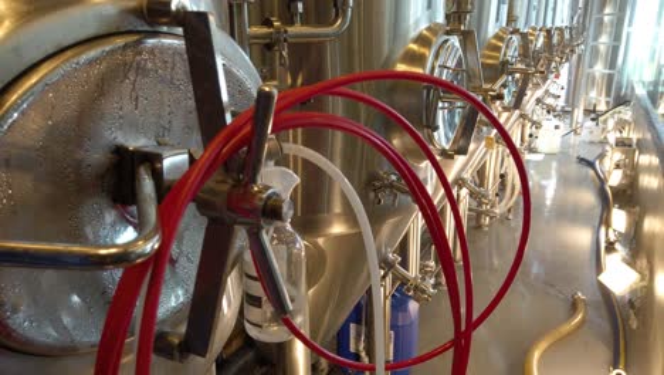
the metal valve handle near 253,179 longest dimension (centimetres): 28
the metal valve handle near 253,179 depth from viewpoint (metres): 0.77
